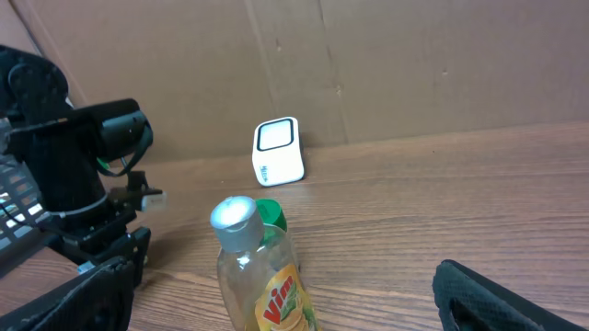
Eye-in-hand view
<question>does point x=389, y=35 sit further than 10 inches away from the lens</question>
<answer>Yes.</answer>
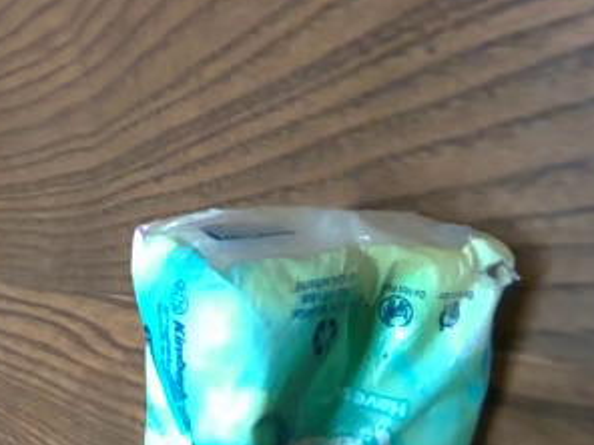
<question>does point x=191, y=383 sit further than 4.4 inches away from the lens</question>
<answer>No.</answer>
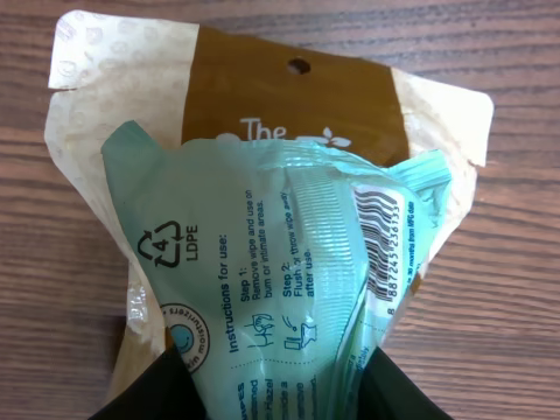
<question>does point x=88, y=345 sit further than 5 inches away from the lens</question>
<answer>Yes.</answer>
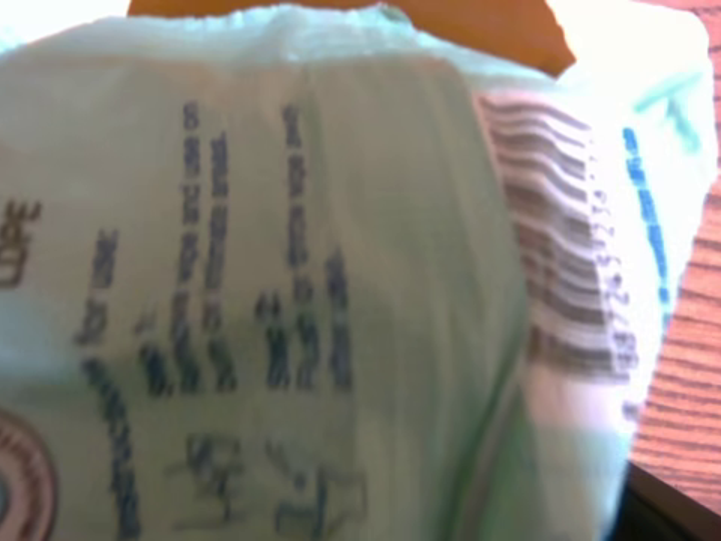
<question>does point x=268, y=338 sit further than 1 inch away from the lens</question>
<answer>Yes.</answer>
